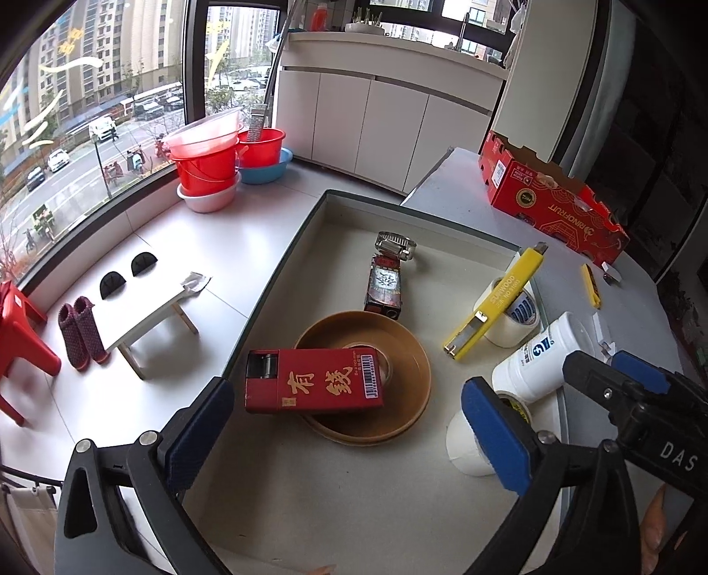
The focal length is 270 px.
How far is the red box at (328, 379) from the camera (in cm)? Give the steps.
Physical size ≈ 6.6 cm
Edges: (245, 383), (379, 378)
Size in the image = √((379 - 245)² + (383 - 378)²) = 134 px
Depth = focal length · physical size / size in the image = 270 · 6.6 / 134 = 13.3 cm
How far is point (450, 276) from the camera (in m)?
0.234
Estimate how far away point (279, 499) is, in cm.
10.9
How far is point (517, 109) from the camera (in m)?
0.662
